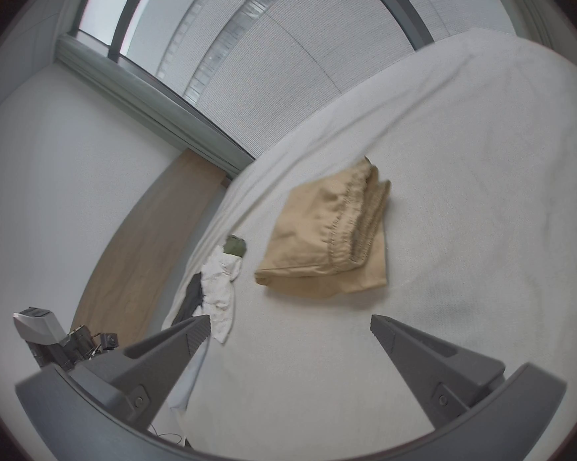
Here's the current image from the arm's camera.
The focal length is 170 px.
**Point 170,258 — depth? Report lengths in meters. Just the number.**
0.890

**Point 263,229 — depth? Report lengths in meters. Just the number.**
0.487

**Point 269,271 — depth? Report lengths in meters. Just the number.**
0.269

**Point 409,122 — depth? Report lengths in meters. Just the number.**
0.276

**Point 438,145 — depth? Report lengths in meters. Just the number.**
0.206

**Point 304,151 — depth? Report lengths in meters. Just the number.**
0.584

